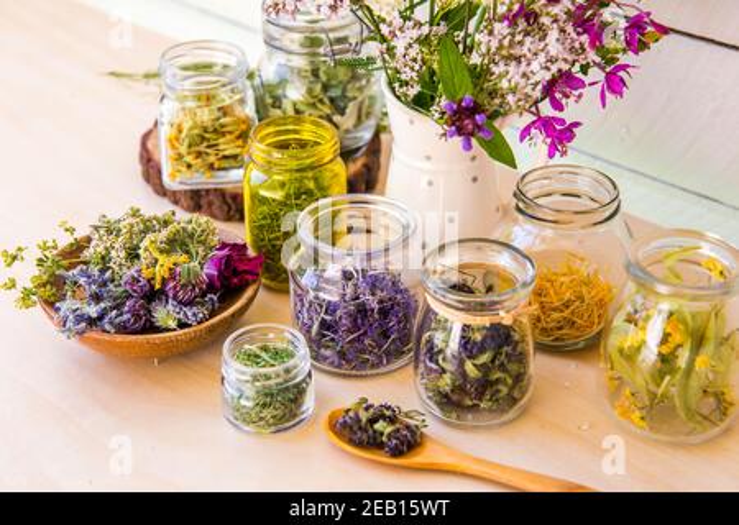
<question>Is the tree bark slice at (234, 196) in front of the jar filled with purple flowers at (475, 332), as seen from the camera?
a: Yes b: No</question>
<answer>b</answer>
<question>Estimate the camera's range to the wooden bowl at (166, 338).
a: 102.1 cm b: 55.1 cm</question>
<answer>a</answer>
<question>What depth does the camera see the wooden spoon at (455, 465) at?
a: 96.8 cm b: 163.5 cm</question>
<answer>a</answer>
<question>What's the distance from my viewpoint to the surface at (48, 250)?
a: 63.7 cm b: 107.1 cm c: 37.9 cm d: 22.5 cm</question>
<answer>b</answer>
